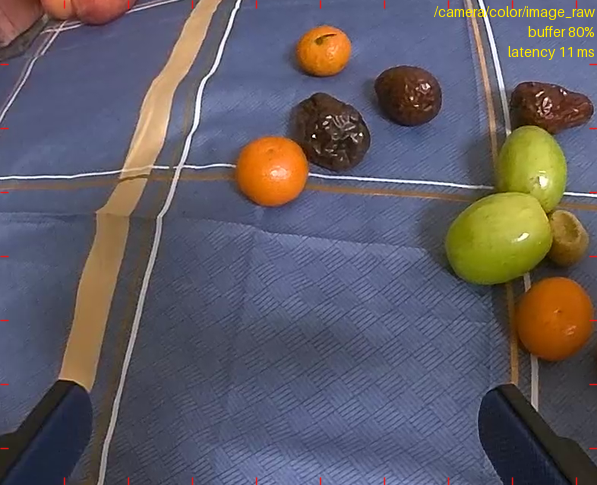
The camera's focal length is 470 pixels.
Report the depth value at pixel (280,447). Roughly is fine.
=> 19 cm
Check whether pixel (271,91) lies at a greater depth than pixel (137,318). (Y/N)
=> Y
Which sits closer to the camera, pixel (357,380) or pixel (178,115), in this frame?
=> pixel (357,380)
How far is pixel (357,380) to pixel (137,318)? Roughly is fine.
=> 12 cm
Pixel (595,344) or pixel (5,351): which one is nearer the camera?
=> pixel (595,344)
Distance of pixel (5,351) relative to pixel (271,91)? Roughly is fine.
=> 24 cm
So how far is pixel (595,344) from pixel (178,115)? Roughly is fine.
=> 29 cm
